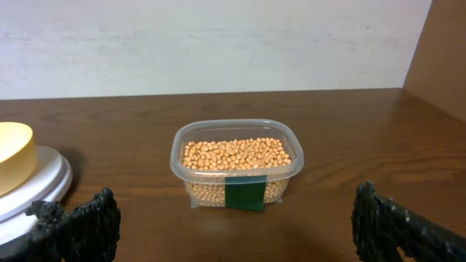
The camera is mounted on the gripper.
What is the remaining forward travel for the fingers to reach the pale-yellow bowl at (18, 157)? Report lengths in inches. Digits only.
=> 6.1
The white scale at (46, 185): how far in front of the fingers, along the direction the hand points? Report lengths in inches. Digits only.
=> 6.1
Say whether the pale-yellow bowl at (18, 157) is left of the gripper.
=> Yes.
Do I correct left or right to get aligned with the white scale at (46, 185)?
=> left
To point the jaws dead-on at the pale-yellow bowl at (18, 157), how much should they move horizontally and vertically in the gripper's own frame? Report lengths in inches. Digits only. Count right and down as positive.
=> (-9.5, 2.6)
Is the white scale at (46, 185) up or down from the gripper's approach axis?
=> down
